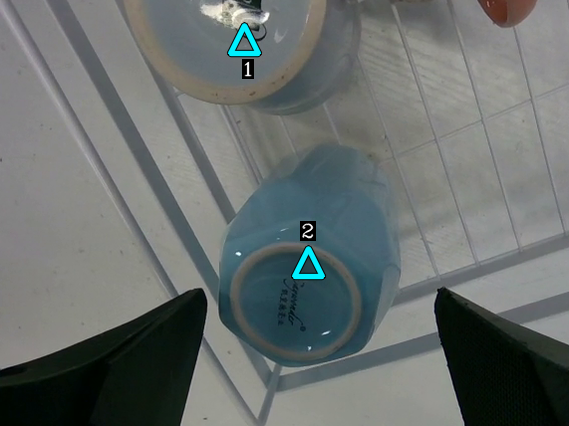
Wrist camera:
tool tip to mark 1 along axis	0.050 m
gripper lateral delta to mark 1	0.024 m left
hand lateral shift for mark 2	0.003 m left
